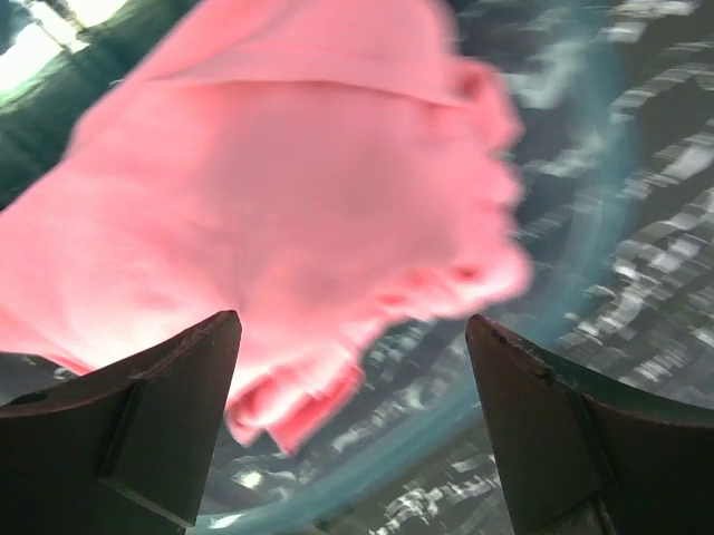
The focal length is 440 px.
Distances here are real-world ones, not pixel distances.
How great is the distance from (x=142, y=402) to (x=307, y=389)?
114mm

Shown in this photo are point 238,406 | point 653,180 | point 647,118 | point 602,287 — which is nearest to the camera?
point 238,406

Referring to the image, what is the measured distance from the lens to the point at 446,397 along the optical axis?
0.31 metres

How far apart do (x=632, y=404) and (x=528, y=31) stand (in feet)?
0.61

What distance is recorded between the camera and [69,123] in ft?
0.54

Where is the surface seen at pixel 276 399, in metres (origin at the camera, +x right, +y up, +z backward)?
(-0.036, -0.057, -0.192)

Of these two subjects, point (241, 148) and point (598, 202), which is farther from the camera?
point (598, 202)

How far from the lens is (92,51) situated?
0.511 ft

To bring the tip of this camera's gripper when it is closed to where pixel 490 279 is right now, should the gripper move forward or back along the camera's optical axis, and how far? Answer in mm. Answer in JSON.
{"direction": "forward", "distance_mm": 24}

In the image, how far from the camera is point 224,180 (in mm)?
146

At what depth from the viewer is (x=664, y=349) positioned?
14.03 inches

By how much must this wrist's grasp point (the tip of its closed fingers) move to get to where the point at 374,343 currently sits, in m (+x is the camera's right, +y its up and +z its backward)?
(0.011, -0.025, -0.116)

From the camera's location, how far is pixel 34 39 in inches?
5.91

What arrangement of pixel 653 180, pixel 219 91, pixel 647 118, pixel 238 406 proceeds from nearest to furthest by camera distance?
pixel 219 91 < pixel 238 406 < pixel 647 118 < pixel 653 180

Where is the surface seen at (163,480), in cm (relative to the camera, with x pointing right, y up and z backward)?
(-4.3, -4.6, -9.4)

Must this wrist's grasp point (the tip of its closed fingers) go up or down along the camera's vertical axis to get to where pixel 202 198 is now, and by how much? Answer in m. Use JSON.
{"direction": "up", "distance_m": 0.044}

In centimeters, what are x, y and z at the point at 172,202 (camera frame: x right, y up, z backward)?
(-6.4, 2.4, -14.9)

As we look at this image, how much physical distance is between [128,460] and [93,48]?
148 millimetres

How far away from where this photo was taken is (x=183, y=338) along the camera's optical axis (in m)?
0.12

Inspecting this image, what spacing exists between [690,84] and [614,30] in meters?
0.07

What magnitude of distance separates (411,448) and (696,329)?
257 mm

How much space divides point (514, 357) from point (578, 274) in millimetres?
207

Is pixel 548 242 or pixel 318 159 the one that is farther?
pixel 548 242

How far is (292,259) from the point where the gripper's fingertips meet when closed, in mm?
32

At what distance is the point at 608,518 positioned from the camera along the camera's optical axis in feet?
0.23

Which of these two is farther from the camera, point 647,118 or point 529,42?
point 647,118

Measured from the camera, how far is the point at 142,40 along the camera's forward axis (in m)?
0.16
